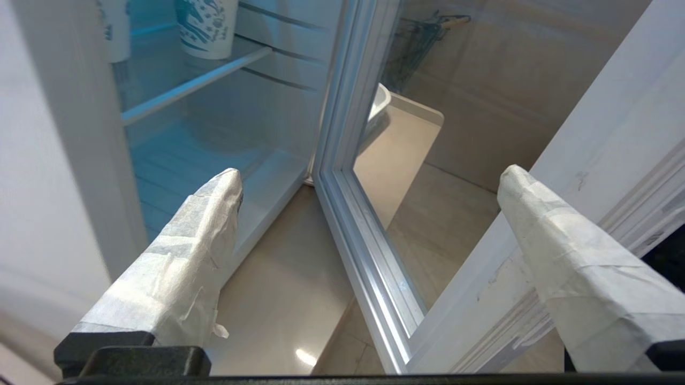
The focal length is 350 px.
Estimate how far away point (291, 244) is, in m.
0.495
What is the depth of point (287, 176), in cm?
52.5
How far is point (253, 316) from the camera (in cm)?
40.2
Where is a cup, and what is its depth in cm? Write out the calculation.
Location: (206, 27)
Opposite edges: (179, 29), (234, 29)
Size in the image = 234 - 179 = 55 px
Actual size ~ 5.5 cm
Depth = focal length * actual size / size in the image = 350 * 5.5 / 55 = 35.0 cm
